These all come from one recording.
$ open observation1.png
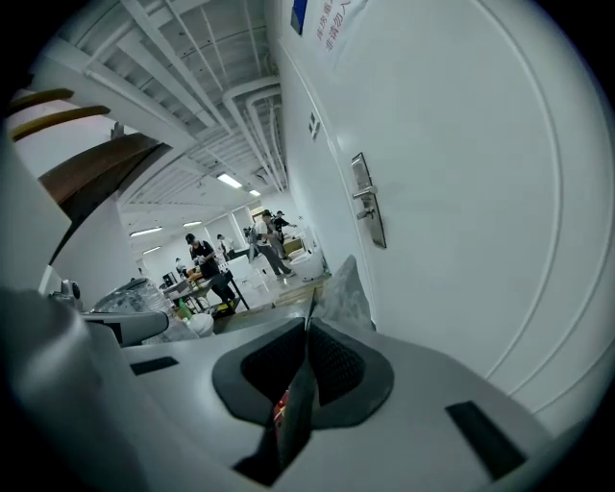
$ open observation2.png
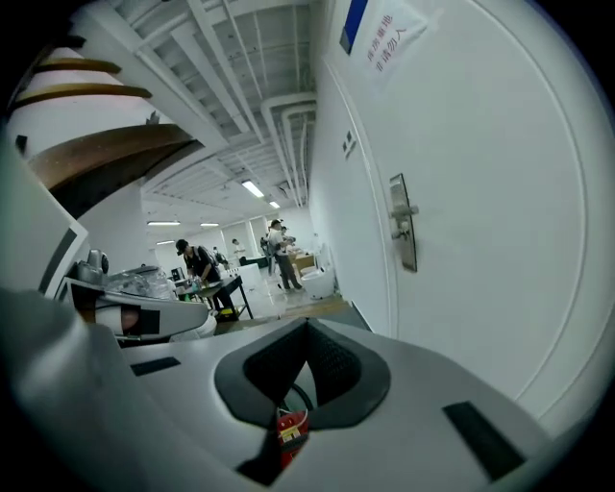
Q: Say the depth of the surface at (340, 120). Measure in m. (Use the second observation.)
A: 0.71
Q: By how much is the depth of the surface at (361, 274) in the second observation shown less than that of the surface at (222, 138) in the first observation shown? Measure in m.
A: 0.32
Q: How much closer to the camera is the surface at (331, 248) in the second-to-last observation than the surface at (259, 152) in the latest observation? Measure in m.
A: 0.38
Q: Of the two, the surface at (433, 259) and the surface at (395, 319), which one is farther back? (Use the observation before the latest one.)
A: surface at (395, 319)
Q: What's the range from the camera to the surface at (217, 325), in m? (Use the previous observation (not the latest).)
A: 1.70
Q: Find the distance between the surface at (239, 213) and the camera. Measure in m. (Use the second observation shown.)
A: 4.24
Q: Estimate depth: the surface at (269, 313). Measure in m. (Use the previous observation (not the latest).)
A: 1.70
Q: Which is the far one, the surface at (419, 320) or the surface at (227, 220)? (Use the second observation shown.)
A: surface at (227, 220)
